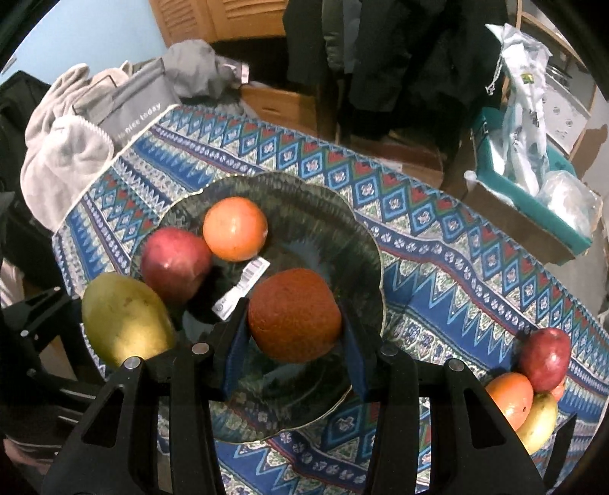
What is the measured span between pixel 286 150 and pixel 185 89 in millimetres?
550

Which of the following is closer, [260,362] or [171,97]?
[260,362]

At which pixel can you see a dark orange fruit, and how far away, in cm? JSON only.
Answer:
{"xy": [295, 316], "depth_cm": 9.2}

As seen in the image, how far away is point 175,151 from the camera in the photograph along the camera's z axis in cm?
34.1

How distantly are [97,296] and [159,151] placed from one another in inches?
13.46

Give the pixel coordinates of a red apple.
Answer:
(544,358)

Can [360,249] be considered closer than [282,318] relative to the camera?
No

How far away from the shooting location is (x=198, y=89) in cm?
55.9

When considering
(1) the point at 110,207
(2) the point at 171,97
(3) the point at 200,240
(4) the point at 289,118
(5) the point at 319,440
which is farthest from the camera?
(4) the point at 289,118

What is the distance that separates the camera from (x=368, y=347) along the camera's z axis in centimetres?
7.8

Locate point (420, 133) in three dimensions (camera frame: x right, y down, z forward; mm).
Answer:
(388, -347, 588)

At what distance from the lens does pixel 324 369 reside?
165 millimetres

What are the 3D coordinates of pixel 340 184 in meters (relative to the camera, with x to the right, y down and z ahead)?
(0.052, -0.070, 0.256)

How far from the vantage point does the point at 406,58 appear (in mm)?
299

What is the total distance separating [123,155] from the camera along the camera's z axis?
1.132 ft

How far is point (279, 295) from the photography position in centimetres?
9.8

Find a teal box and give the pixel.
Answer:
[533, 202]

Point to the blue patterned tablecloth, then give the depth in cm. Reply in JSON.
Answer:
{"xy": [457, 289], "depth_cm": 17.0}

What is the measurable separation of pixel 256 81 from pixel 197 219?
764 millimetres

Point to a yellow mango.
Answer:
(541, 423)

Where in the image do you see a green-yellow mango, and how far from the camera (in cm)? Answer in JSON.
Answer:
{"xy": [126, 320], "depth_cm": 10.4}

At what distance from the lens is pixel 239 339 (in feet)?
0.287

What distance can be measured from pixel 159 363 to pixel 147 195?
32.5 centimetres
